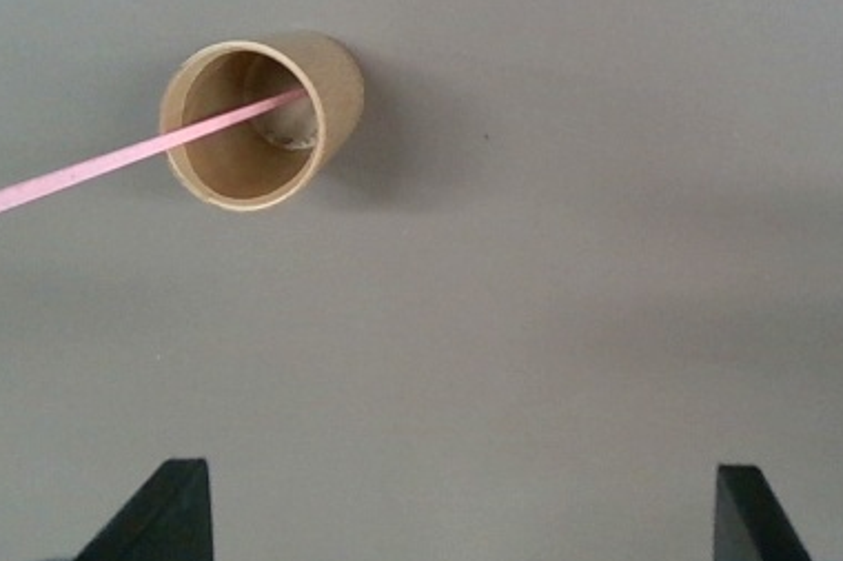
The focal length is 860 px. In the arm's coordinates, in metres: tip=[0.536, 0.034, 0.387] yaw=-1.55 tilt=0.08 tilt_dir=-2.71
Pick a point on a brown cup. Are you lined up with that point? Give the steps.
Brown cup: pixel (249, 167)
Spot straight below the gripper: (487, 153)
Offset right in the image ≈ -0.130 m
Offset up in the image ≈ 0.007 m
Image right, in the arm's axes = (cos(yaw), sin(yaw)) = (cos(-1.55), sin(-1.55)) = (0.021, -1.000)
Image up, in the arm's axes = (-sin(yaw), cos(yaw)) = (1.000, 0.021)
Move = offset right × image right + offset up × image up = -0.130 × (0.021, -1.000) + 0.007 × (1.000, 0.021) = (0.004, 0.130) m
Goal = tip + move = (0.536, 0.034) + (0.004, 0.130) = (0.540, 0.164) m
Distance to move = √(0.004² + 0.130²) = 0.130 m
Lined up (within 0.02 m)? 0.130 ≥ 0.02, so no
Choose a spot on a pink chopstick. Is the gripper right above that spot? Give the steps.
Pink chopstick: pixel (14, 196)
Spot straight below the gripper: (487, 153)
Offset right in the image ≈ -0.175 m
Offset up in the image ≈ 0.024 m (measured parallel to the ground, though from here the point appears below the landing spot)
Image right, in the arm's axes = (cos(yaw), sin(yaw)) = (cos(-1.55), sin(-1.55)) = (0.021, -1.000)
Image up, in the arm's axes = (-sin(yaw), cos(yaw)) = (1.000, 0.021)
Move = offset right × image right + offset up × image up = -0.175 × (0.021, -1.000) + 0.024 × (1.000, 0.021) = (0.020, 0.176) m
Goal = tip + move = (0.536, 0.034) + (0.020, 0.176) = (0.556, 0.210) m
Distance to move = √(0.020² + 0.176²) = 0.177 m
Lined up (within 0.02 m)? 0.177 ≥ 0.02, so no
